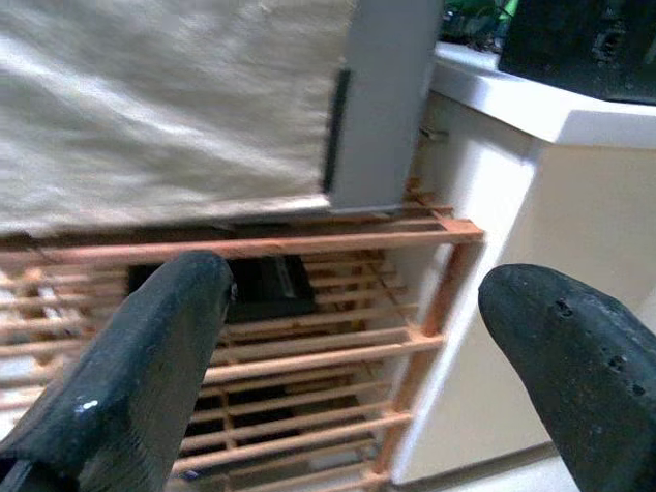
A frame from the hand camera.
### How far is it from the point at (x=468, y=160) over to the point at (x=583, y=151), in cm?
12.5 centimetres

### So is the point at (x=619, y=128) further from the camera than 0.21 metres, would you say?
Yep

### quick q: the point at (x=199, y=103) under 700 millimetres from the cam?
Yep

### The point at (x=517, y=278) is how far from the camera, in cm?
8.9 centimetres

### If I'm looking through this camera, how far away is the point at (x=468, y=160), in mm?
524 millimetres

